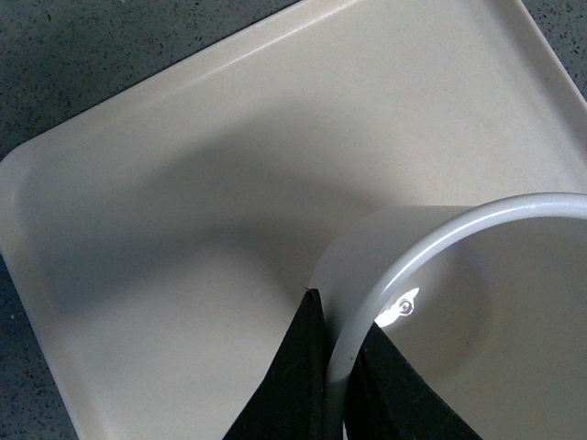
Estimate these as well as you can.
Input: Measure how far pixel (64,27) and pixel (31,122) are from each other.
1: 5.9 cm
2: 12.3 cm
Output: 1
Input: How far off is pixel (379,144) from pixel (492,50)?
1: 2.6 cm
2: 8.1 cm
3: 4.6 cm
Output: 2
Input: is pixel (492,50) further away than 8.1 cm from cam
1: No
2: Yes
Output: 2
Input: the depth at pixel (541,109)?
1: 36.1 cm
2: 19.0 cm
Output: 2
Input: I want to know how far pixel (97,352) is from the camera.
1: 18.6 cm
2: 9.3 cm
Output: 1
